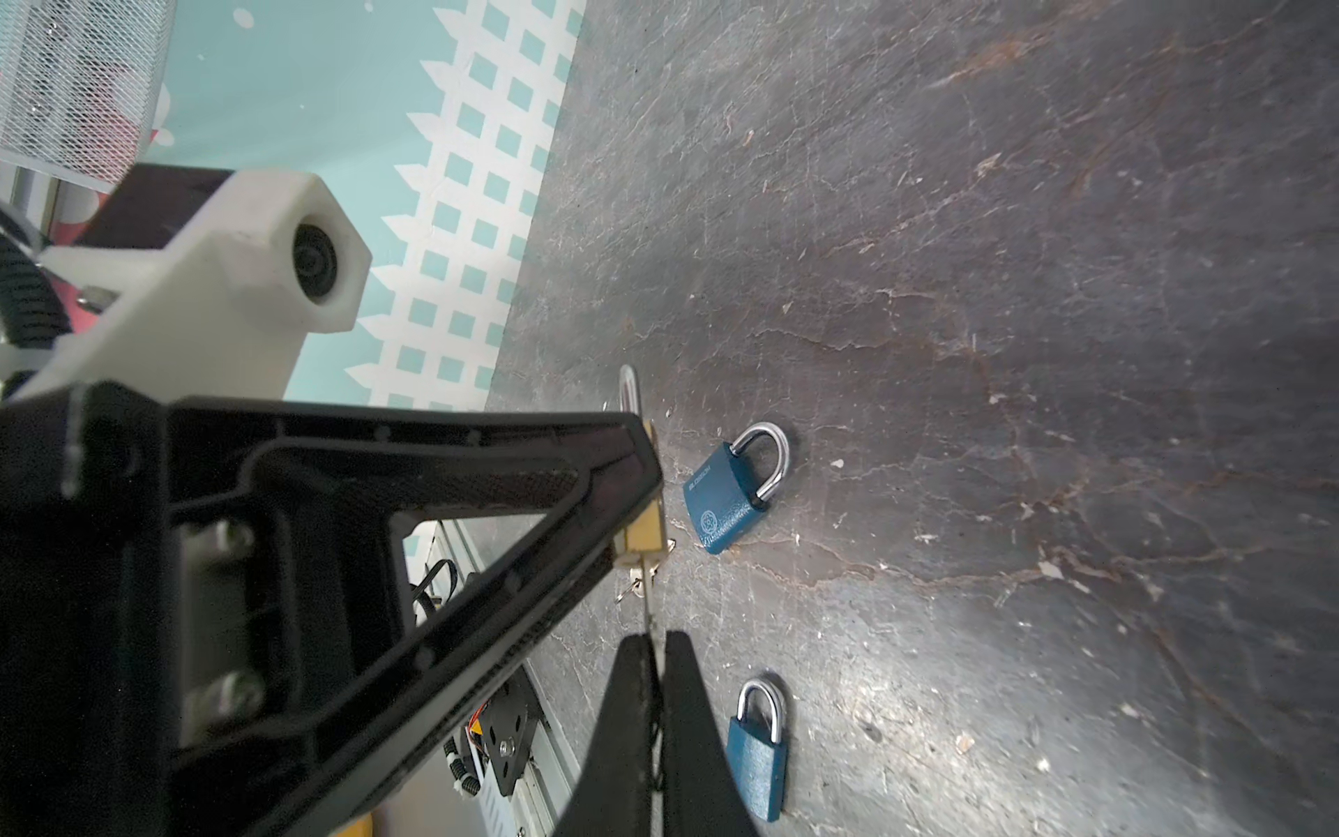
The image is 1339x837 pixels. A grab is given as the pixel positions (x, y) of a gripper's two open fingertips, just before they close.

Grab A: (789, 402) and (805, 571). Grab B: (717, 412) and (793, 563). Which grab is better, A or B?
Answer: B

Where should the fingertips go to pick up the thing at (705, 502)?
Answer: [[723, 432], [773, 542]]

